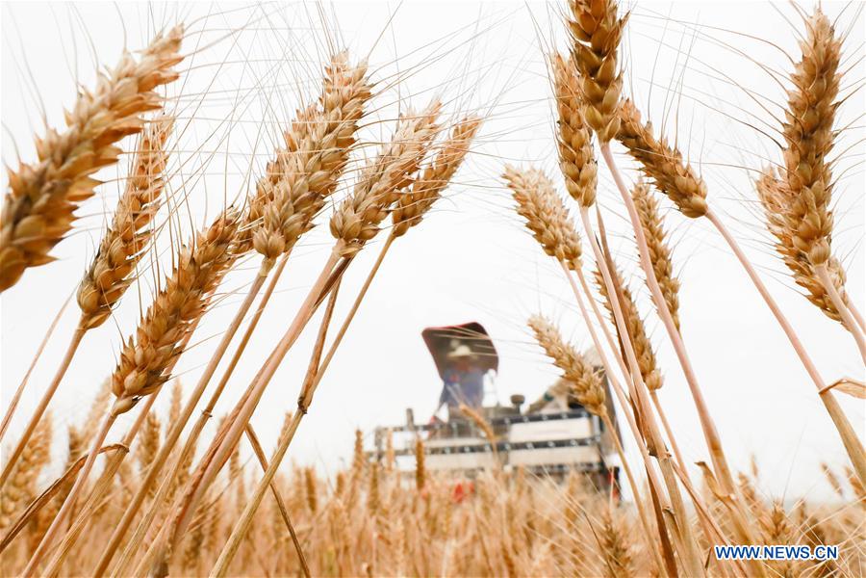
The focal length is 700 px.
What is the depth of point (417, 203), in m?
0.611
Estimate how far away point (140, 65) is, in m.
0.388
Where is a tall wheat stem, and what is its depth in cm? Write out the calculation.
Pixel: (685, 362)
Opposite edges: (604, 143), (760, 573)
Apparent size = sqrt((760 - 604)^2 + (573 - 143)^2) = 457 px
Real size ≈ 35.8 cm
Depth = focal length * real size / apparent size = 700 * 35.8 / 457 = 54.8 cm
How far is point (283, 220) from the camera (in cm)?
48.6
